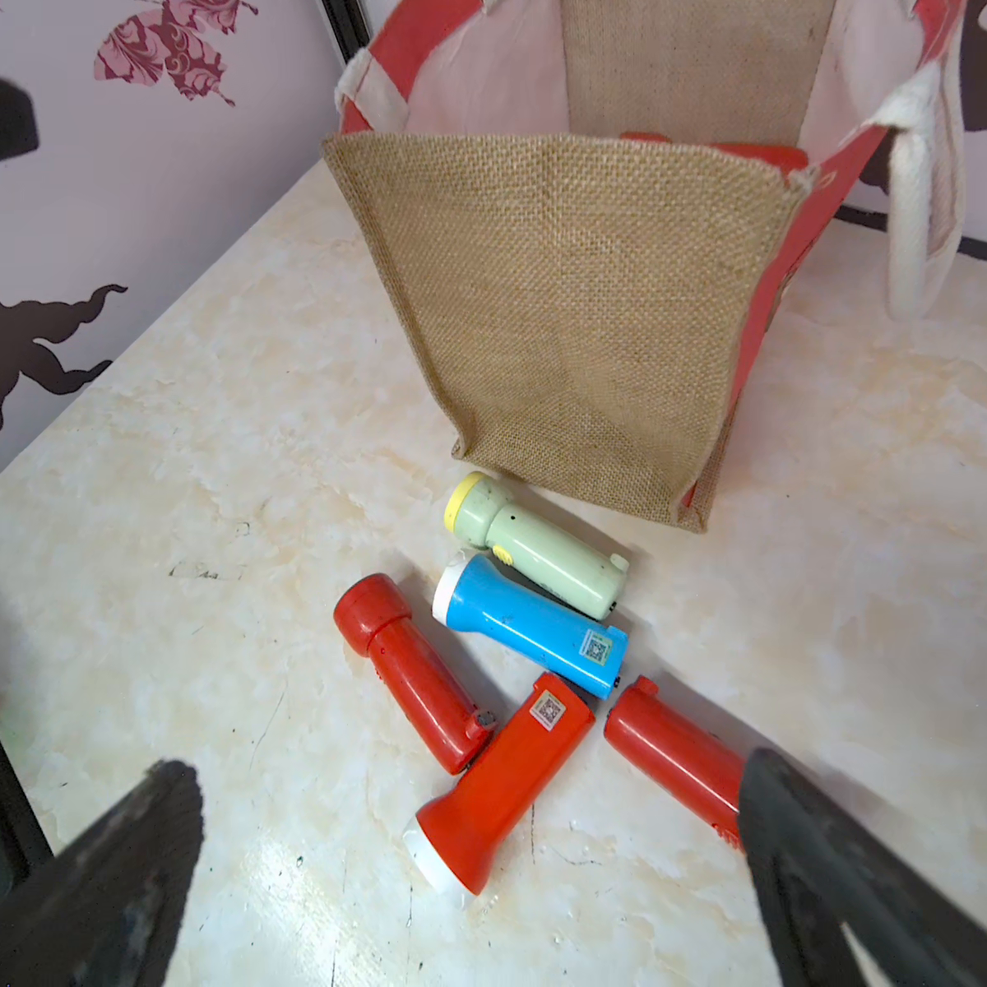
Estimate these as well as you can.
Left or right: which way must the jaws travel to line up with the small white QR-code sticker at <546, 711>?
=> Right.
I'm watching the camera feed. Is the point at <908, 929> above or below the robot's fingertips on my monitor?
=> Below.
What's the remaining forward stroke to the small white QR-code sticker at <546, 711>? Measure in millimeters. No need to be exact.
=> 161 mm.
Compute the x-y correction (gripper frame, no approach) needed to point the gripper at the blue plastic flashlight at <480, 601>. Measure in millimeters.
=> 5 mm to the right; 127 mm down.
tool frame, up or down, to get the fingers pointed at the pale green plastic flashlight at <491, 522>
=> Down.
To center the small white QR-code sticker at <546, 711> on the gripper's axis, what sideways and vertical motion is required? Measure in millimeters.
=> 42 mm to the right; 162 mm down.
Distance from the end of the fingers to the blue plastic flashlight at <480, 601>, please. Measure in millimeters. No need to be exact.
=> 244 mm.
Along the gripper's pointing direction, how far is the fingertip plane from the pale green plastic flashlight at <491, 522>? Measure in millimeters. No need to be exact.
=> 250 mm.
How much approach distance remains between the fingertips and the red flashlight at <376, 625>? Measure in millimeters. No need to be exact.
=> 209 mm.
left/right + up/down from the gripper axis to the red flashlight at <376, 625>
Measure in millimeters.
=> 60 mm to the left; 147 mm down.
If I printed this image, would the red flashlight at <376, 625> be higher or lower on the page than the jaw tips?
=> Higher.
